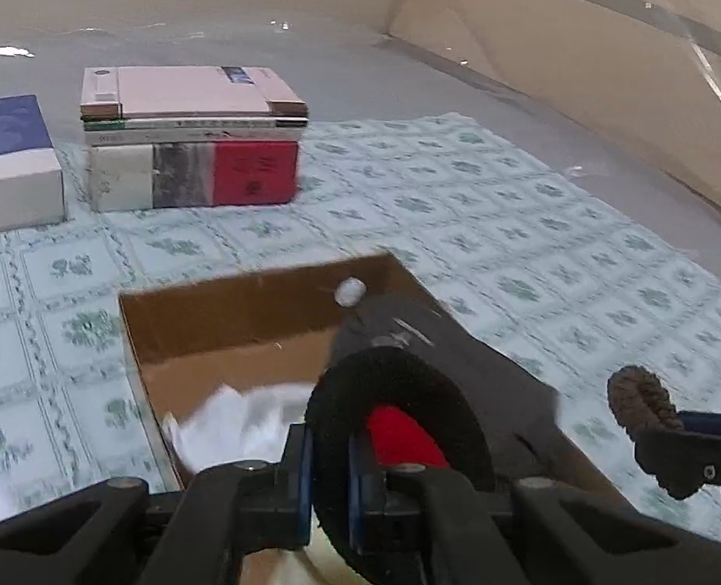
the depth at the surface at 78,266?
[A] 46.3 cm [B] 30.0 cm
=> A
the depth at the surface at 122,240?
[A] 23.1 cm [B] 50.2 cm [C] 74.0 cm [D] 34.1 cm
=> B
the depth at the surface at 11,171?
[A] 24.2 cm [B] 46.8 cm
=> B
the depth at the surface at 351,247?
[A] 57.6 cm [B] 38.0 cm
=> A
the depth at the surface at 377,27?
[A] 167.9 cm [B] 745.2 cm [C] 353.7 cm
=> A
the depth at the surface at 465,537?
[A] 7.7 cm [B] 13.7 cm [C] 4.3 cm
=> A
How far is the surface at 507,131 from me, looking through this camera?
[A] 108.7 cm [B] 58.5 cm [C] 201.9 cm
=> A
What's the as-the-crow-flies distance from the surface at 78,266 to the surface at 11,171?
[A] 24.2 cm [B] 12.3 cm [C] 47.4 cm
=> B
